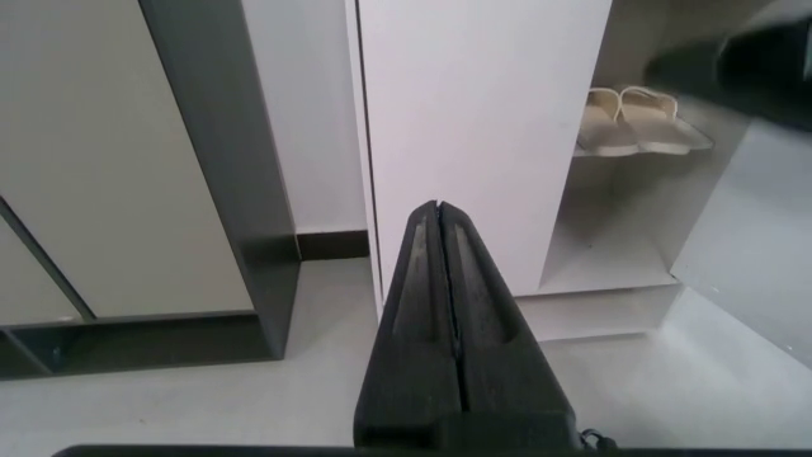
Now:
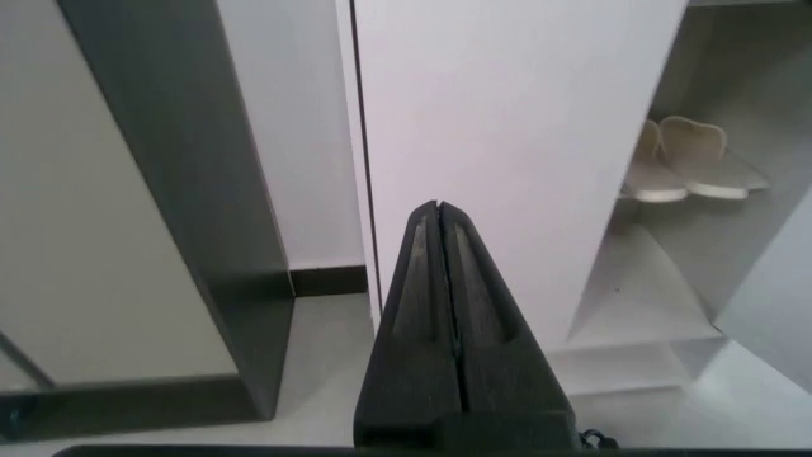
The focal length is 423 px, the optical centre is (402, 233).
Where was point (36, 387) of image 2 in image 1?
[80, 319]
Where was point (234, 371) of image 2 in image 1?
[250, 308]
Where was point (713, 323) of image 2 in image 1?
[670, 271]
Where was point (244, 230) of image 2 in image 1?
[259, 187]
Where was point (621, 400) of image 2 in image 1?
[593, 346]
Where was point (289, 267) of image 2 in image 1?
[296, 231]
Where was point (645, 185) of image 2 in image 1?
[603, 143]
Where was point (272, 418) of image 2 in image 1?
[282, 358]
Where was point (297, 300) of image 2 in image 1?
[303, 263]
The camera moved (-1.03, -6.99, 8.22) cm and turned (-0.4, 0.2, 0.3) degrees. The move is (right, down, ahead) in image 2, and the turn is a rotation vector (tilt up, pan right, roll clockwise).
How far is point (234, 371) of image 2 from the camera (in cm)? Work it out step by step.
In image 1: (250, 308)
Lens distortion: small
Corrected for the turn = (250, 308) rotated by (0.4, -0.2, -0.3) degrees = (249, 306)
Shift in y = 306 - 371 = -65 px
Pixels from centre = 306 - 233 = 73 px
Depth = (focal length * move down - pixels from centre * move ahead) / shift = (423 * (-6.99) - 73 * 8.22) / (-65) = (-2956.77 - 600.06) / (-65) = -3556.83 / (-65) = 54.7 cm
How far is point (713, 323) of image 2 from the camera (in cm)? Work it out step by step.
In image 1: (670, 271)
Lens distortion: small
Corrected for the turn = (670, 271) rotated by (0.4, -0.2, -0.3) degrees = (668, 267)
Shift in y = 267 - 323 = -56 px
Pixels from centre = 267 - 233 = 34 px
Depth = (focal length * move down - pixels from centre * move ahead) / shift = (423 * (-6.99) - 34 * 8.22) / (-56) = (-2956.77 - 279.48) / (-56) = -3236.25 / (-56) = 57.8 cm
